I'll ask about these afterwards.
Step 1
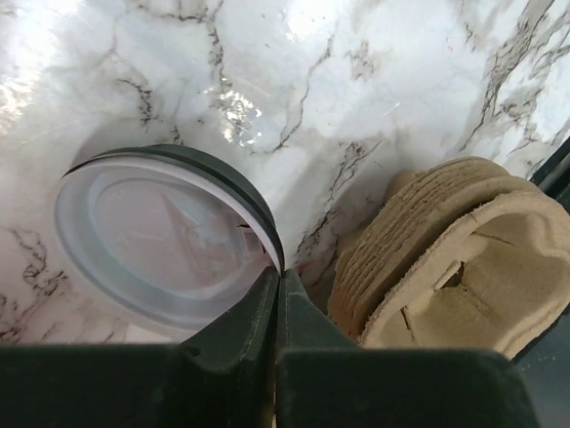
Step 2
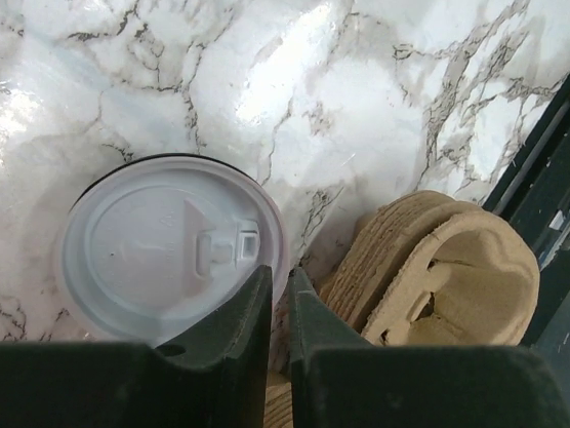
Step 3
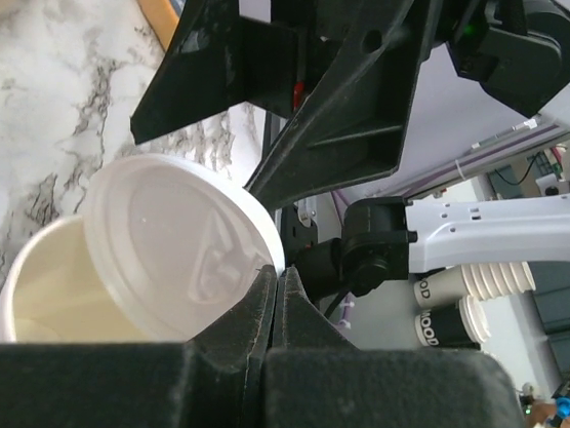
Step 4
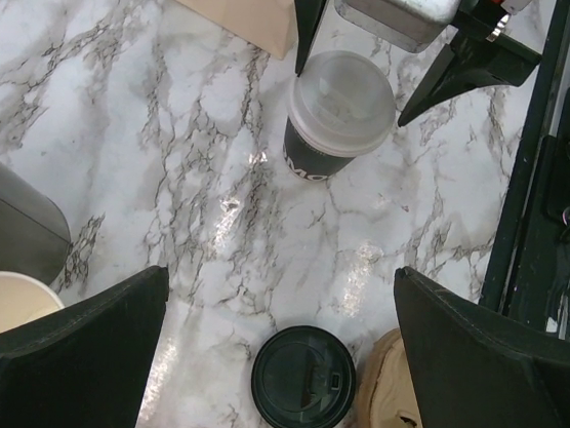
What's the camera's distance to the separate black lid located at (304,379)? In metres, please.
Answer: 0.357
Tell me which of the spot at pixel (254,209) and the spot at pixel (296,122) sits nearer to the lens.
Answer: spot at pixel (296,122)
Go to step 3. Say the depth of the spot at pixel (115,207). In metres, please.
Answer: 0.157
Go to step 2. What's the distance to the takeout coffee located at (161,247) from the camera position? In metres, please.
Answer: 0.180
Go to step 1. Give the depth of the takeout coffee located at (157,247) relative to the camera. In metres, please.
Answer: 0.171
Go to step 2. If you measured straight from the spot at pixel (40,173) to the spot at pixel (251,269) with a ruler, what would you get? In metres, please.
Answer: 0.097
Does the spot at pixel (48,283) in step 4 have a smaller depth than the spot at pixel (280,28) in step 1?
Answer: nope
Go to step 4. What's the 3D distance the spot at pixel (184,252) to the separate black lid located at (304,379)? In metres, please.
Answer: 0.159
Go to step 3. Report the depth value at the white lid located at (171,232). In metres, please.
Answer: 0.158
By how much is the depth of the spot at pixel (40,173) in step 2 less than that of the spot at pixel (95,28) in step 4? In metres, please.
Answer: 0.263
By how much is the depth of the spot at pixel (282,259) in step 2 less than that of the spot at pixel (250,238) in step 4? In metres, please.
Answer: 0.197
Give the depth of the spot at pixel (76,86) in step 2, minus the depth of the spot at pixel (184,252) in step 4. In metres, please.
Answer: -0.218
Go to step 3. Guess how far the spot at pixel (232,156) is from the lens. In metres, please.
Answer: 0.474
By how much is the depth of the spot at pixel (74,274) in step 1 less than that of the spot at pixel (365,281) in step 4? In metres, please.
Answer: 0.232
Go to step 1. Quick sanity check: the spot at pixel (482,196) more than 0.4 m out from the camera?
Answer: nope
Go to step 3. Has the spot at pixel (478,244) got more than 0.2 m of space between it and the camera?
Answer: yep
